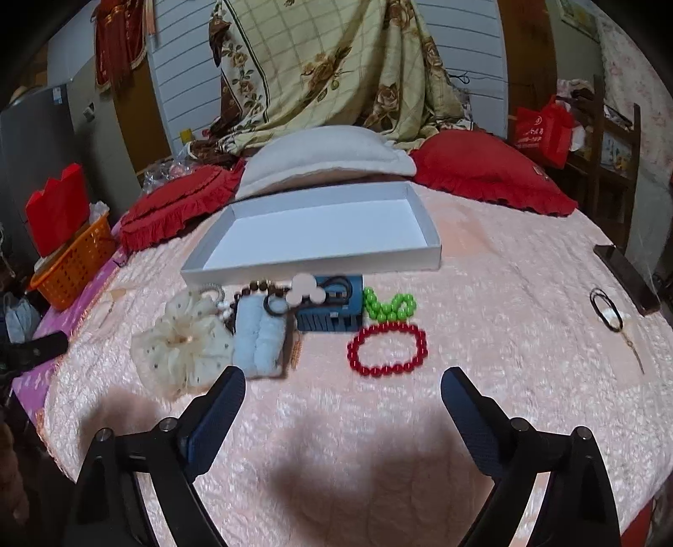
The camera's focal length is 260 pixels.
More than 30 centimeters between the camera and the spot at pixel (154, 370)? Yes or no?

No.

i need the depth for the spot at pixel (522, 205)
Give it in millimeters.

About 369 millimeters from the camera.

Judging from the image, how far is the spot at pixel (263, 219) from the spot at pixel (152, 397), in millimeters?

Straight line: 347 millimeters.

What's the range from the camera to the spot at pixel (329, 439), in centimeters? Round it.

The camera is 17 centimeters from the spot at pixel (329, 439).

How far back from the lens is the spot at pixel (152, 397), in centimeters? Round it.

20 centimeters from the camera.

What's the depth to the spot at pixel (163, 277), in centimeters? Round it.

The spot at pixel (163, 277) sits about 36 centimeters away.

